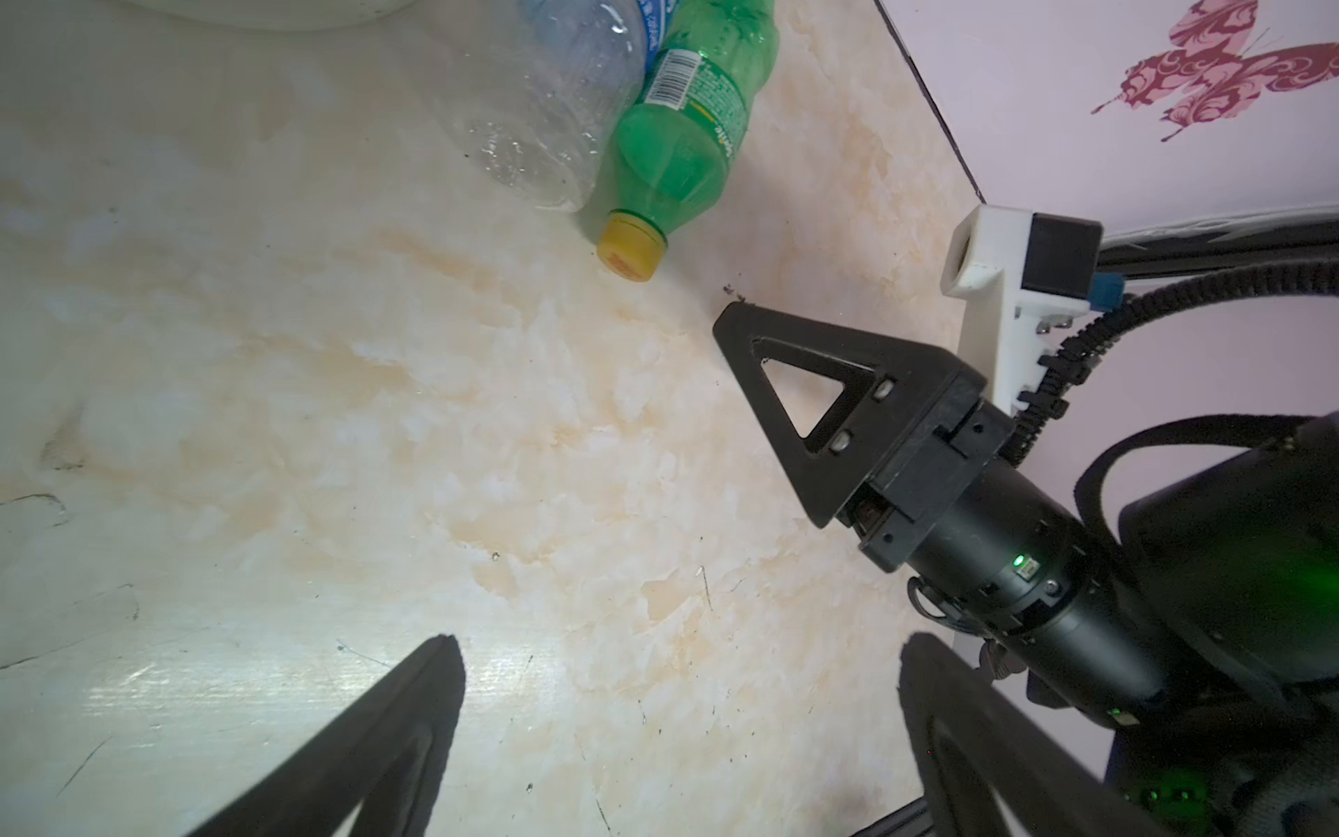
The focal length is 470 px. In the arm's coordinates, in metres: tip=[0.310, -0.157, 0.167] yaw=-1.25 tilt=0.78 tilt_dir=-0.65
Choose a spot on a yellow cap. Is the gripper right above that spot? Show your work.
Yellow cap: at (632, 247)
Where the gripper would land: (453, 500)
Gap right in the picture ≈ 0.070 m
Gap up in the picture ≈ 0.109 m
Picture right, in the arm's axes = (cos(yaw), sin(yaw)) = (cos(-1.25), sin(-1.25)) = (0.315, -0.949)
Picture up, in the arm's axes = (-sin(yaw), cos(yaw)) = (0.949, 0.315)
Move = gap right · picture right + gap up · picture up = 0.070 · (0.315, -0.949) + 0.109 · (0.949, 0.315) = (0.125, -0.032) m
New position = tip + move = (0.310, -0.157) + (0.125, -0.032) = (0.435, -0.189) m
Length of the move = √(0.125² + (-0.032)²) = 0.129 m
Lined up (within 0.02 m)? 0.129 ≥ 0.02, so no
